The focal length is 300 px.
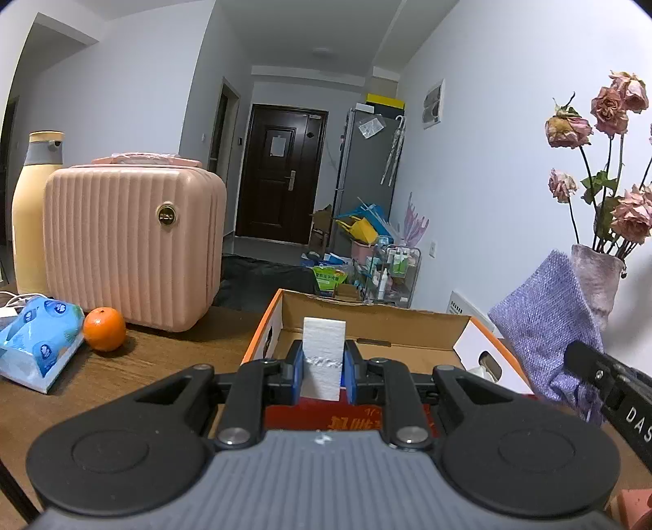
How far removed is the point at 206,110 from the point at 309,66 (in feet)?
6.22

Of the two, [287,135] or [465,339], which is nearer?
[465,339]

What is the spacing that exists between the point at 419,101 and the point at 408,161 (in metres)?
0.56

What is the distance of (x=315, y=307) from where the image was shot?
472 mm

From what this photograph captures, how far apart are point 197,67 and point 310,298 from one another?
2.68 meters

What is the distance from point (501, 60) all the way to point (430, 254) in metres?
1.22

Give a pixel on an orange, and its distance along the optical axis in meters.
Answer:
(105, 328), 0.306 meters

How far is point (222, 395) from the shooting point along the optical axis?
91mm

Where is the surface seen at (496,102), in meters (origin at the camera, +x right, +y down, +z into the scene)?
(0.802, -0.789, 1.094)

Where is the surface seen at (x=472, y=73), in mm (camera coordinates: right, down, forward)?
(836, -1120, 1304)

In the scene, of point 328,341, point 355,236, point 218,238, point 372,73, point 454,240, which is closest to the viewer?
point 328,341

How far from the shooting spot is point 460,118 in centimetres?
149.5

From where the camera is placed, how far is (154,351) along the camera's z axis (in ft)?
1.16

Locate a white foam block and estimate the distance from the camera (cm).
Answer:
(323, 355), 13.7 cm

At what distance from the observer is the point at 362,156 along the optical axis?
9.053 ft

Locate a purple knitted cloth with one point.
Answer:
(548, 322)

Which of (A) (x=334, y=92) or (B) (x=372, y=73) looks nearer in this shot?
(B) (x=372, y=73)

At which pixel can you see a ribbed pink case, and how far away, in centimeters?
(135, 241), 34.5 centimeters

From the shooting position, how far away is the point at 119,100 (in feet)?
6.59

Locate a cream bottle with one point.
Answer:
(35, 212)

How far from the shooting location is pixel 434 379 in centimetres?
9.4

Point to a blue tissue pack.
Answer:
(39, 341)

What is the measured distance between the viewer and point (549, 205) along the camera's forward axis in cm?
79.3
